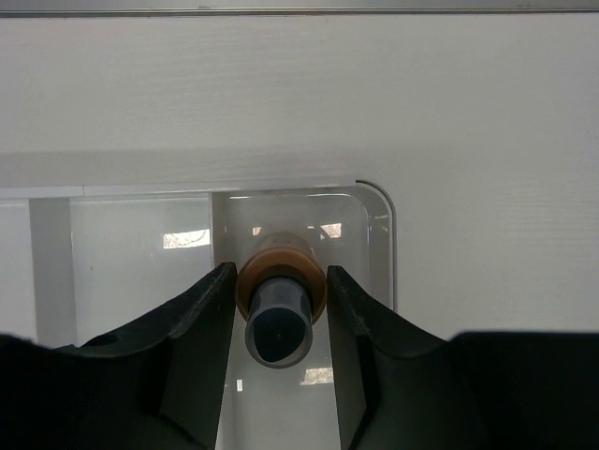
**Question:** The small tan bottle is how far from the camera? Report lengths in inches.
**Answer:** 5.2

